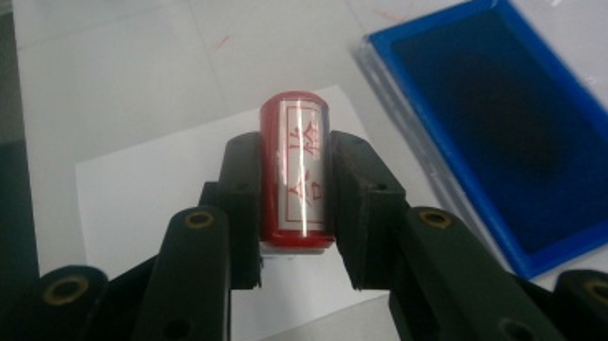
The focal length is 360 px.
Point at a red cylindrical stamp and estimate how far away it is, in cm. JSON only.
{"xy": [295, 229], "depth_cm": 8.7}
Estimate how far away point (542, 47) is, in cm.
18.4
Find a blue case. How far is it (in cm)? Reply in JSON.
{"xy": [521, 129], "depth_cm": 17.0}
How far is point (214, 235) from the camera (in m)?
0.066
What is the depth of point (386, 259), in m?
0.075
